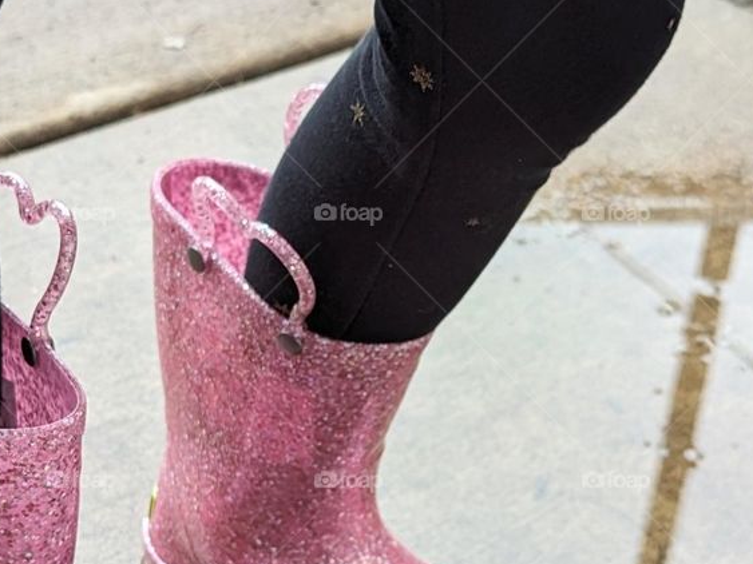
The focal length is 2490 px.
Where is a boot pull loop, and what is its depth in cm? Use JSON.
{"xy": [60, 261], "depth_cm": 80.7}
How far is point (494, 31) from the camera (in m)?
0.767
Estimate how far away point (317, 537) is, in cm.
92.2
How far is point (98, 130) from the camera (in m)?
1.276
